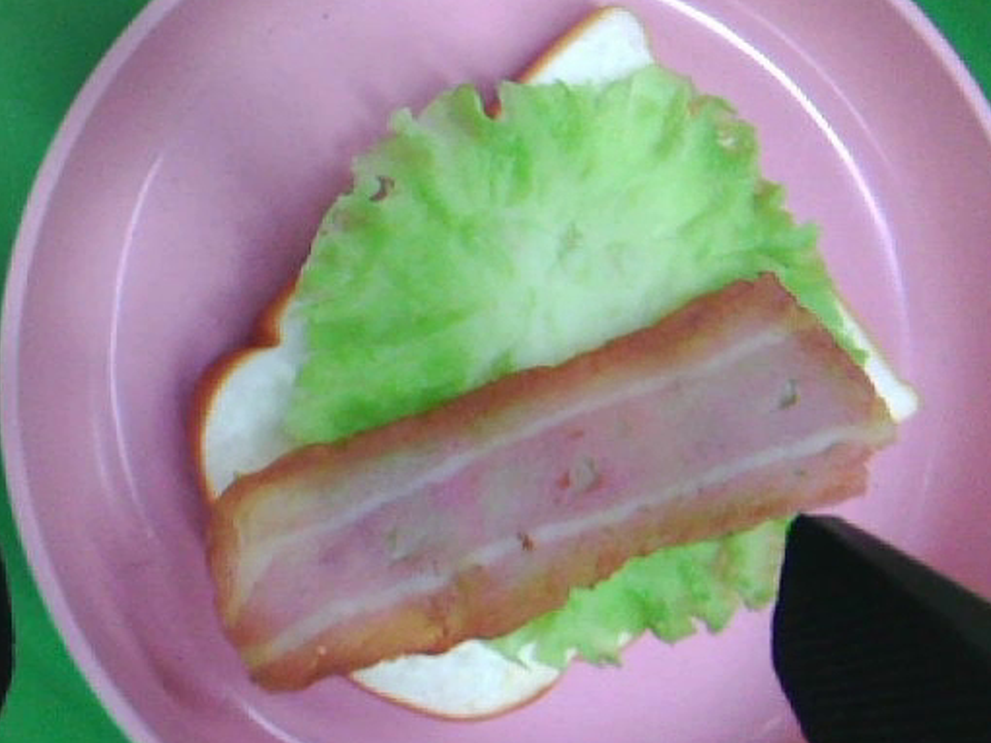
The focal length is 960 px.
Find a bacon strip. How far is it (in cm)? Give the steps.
Position in the image: (424, 533)
Edges: (221, 610), (858, 366)
Apparent size = √((858 − 221)² + (610 − 366)²) = 682 px
Real size ≈ 13.5 cm
Distance = focal length × real size ÷ apparent size = 960 × 13.5 ÷ 682 = 19.0 cm
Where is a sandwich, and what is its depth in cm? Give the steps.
Position in the image: (545, 393)
Edges: (214, 579), (804, 223)
Apparent size = √((804 − 214)² + (579 − 223)²) = 689 px
Real size ≈ 13.8 cm
Distance = focal length × real size ÷ apparent size = 960 × 13.8 ÷ 689 = 19.2 cm
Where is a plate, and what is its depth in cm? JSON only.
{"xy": [195, 166], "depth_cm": 19.7}
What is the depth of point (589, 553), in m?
0.189
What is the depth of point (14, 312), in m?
0.172
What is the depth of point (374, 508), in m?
0.183
